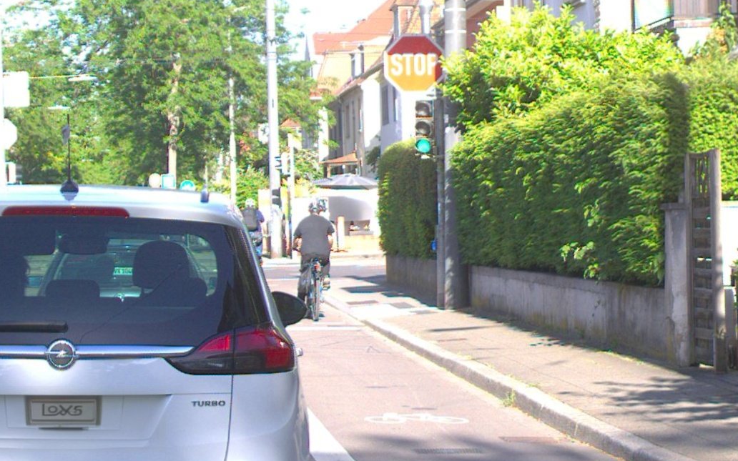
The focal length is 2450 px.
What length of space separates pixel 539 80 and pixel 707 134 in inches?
443

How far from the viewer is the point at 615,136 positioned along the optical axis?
78.8ft

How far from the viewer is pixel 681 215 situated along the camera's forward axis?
2164 cm

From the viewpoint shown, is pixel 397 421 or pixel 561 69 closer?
pixel 397 421

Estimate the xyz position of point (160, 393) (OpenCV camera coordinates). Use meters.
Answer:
(-0.72, 0.56, 8.42)

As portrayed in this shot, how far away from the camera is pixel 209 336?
27.7ft

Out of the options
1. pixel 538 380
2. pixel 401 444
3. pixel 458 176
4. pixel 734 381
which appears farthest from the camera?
pixel 458 176

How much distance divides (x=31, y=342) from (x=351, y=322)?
969 inches

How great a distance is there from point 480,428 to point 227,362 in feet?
31.6

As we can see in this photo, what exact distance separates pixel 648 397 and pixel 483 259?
50.9ft

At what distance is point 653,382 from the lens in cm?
2010

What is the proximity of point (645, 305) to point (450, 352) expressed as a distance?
342cm

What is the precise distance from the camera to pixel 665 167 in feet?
71.6

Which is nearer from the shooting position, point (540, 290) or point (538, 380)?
point (538, 380)

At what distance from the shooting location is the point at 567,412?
18.7 metres

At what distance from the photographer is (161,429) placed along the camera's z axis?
27.7ft

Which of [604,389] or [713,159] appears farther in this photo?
[713,159]

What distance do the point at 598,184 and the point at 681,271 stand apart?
3.47 metres

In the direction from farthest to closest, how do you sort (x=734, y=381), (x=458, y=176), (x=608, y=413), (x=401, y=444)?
(x=458, y=176)
(x=734, y=381)
(x=608, y=413)
(x=401, y=444)

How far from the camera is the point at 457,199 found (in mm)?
38517

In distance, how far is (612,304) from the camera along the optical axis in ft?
83.6

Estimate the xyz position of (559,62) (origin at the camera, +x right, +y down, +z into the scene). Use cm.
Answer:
(248, -217, 3190)

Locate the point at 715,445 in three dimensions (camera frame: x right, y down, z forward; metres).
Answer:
(2.18, 1.34, 15.41)
